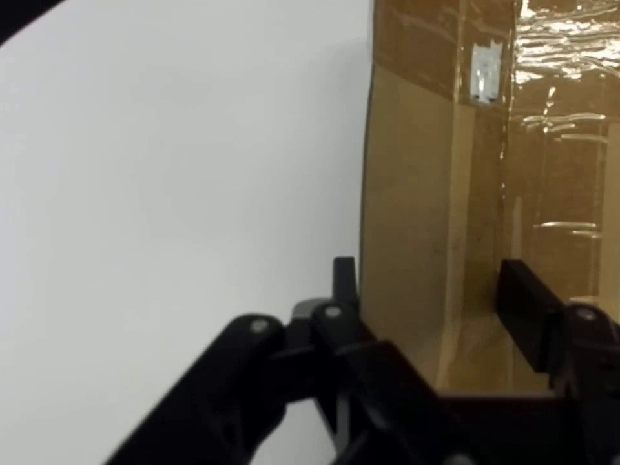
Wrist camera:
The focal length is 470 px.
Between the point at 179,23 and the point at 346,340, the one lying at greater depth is the point at 179,23.
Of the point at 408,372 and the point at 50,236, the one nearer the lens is the point at 408,372.
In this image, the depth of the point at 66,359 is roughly 259 mm.
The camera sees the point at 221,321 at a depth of 241 mm.
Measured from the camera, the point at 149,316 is 251 mm away.
